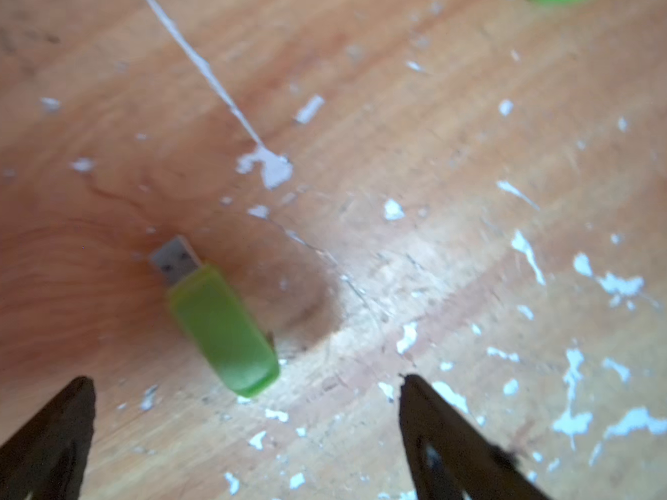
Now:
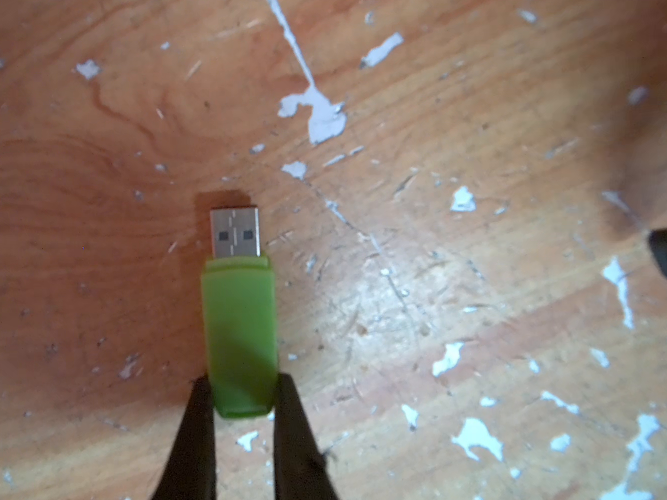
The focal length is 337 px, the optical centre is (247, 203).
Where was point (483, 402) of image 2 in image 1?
[443, 367]
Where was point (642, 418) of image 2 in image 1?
[569, 354]
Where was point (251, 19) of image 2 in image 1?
[205, 104]
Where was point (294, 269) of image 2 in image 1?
[272, 290]
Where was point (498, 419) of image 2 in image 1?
[458, 379]
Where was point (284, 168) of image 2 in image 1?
[249, 212]
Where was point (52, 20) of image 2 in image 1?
[48, 133]
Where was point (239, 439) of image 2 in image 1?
[251, 441]
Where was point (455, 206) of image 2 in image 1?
[388, 216]
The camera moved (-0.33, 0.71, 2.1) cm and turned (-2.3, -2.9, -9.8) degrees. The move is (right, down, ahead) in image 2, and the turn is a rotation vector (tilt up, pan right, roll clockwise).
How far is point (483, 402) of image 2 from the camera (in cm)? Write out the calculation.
In image 1: (443, 367)
Lens distortion: small, but non-square pixels can throw off triangulation
Estimated depth ≈ 10.0 cm
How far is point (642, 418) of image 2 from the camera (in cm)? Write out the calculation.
In image 1: (569, 354)
Lens distortion: small, but non-square pixels can throw off triangulation
Estimated depth ≈ 10.4 cm
